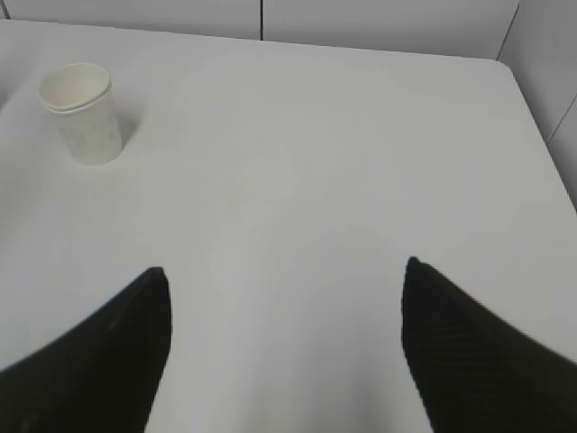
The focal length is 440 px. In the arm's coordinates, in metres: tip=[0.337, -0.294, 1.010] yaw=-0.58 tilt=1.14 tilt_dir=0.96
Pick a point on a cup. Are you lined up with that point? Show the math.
Cup: pixel (82, 112)
Spot straight below the gripper: below the picture
Gap right in the picture ~ -0.181 m
Gap up in the picture ~ 0.291 m
Picture right, in the arm's axes = (cos(yaw), sin(yaw)) = (cos(-0.58), sin(-0.58)) = (0.836, -0.548)
Picture up, in the arm's axes = (-sin(yaw), cos(yaw)) = (0.548, 0.836)
Move = gap right * picture right + gap up * picture up = -0.181 * (0.836, -0.548) + 0.291 * (0.548, 0.836) = (0.008, 0.342) m
Target = tip + move = (0.337, -0.294) + (0.008, 0.342) = (0.345, 0.048) m
Length of the move = sqrt(0.008**2 + 0.342**2) = 0.342 m
Lined up (within 0.02 m)? 0.342 >= 0.02, so no
